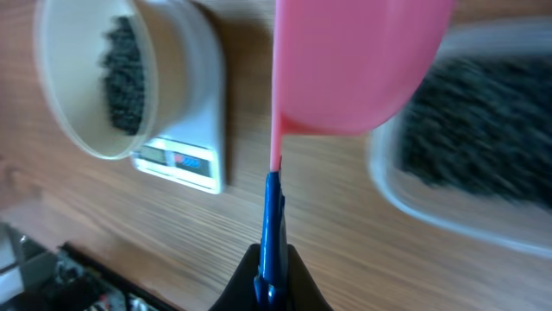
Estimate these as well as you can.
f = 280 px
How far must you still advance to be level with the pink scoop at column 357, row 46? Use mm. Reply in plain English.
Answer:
The pink scoop at column 357, row 46: 21 millimeters.
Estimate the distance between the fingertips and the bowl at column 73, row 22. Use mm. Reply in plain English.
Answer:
The bowl at column 73, row 22 is 327 millimeters away.
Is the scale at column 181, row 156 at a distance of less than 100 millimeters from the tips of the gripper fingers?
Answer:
Nope.
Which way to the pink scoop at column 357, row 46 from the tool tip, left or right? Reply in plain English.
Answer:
That's right.
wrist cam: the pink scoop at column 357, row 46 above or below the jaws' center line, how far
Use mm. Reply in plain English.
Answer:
Target offset 66 millimeters up.
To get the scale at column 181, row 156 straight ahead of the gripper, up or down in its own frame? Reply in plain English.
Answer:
It's down in the gripper's frame.
